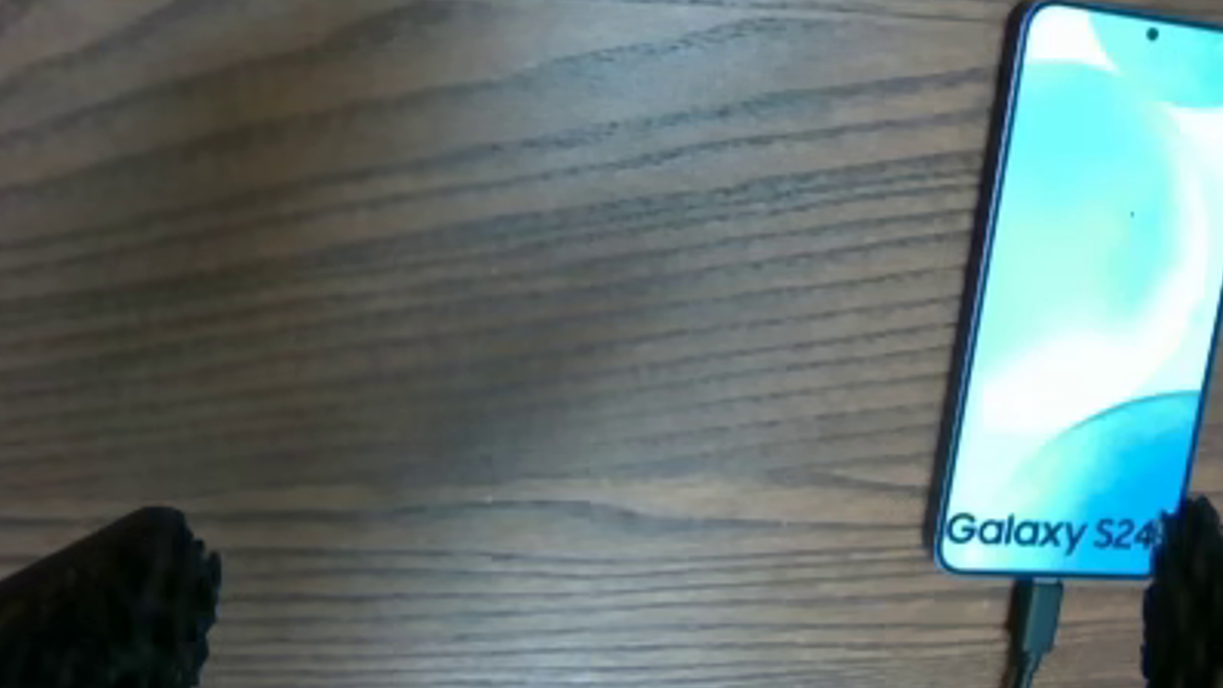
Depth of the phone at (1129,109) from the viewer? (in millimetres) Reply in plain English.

The phone at (1129,109) has a depth from the camera of 265 mm.

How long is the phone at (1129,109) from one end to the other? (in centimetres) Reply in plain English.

The overall length of the phone at (1129,109) works out to 15.5 cm.

